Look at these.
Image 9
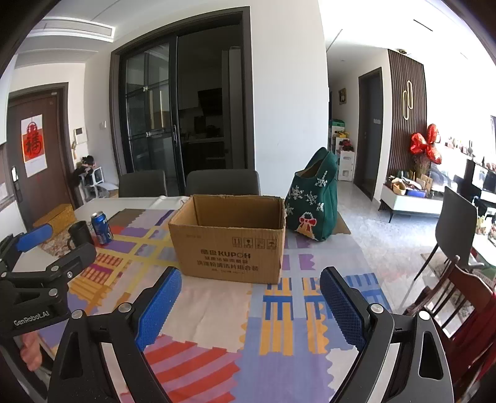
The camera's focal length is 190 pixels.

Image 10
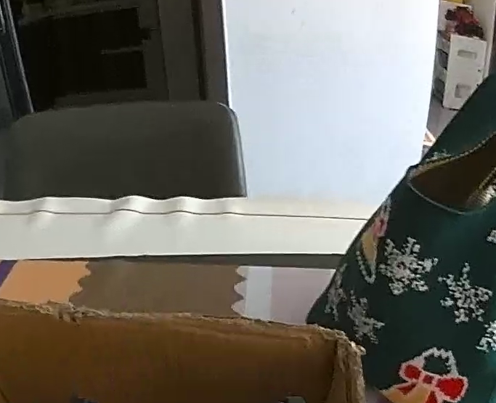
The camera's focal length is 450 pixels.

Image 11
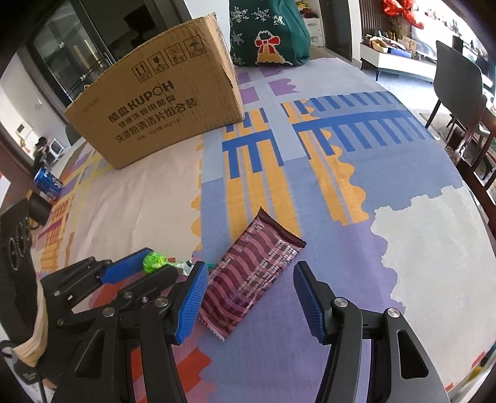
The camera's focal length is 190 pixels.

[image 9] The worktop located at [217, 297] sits thirty-seven centimetres from the camera.
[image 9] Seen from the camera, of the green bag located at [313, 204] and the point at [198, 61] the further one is the point at [198, 61].
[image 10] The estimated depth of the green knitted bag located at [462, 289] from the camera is twenty-five centimetres.
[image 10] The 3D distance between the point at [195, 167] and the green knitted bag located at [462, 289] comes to forty-three centimetres.
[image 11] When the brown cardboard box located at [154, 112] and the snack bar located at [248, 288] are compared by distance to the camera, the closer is the snack bar.
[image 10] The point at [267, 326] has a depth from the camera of twenty centimetres.
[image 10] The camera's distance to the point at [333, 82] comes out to one hundred twenty-four centimetres.
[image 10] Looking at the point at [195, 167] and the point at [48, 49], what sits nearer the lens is the point at [195, 167].
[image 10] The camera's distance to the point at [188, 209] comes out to fifty-seven centimetres.
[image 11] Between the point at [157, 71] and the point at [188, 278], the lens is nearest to the point at [188, 278].
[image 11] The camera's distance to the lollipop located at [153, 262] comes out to fourteen centimetres.
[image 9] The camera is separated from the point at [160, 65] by one hundred twenty-seven centimetres.
